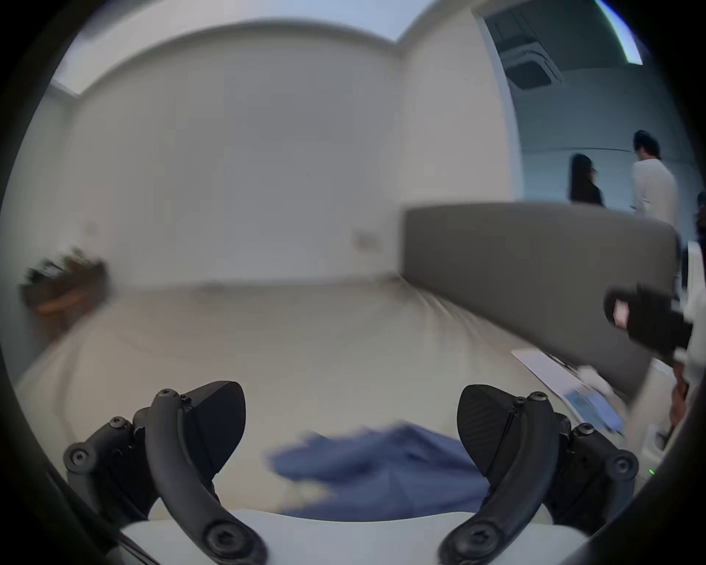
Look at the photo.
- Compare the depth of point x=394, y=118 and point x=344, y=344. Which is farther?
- My answer is point x=394, y=118.
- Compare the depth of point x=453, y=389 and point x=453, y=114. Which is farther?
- My answer is point x=453, y=114.
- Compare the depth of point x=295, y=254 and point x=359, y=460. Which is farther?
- My answer is point x=295, y=254.
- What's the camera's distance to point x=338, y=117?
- Close to 110.3 centimetres.
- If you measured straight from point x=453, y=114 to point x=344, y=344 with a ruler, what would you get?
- About 128.8 centimetres, straight-line.
